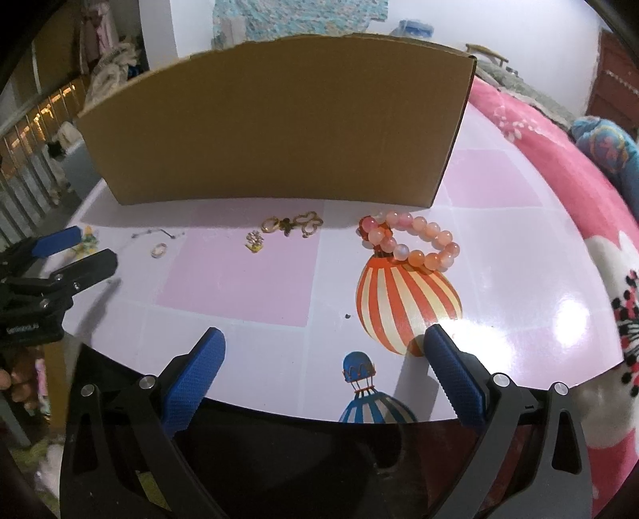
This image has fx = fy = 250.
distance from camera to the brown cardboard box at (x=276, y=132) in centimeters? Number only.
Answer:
13
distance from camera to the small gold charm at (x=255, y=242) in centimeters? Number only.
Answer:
15
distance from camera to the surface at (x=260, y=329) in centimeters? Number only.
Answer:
12
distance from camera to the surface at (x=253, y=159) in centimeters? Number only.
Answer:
14
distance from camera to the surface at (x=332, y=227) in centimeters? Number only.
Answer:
15
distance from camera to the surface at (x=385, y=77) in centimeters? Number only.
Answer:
9
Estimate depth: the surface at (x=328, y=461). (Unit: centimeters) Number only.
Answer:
8
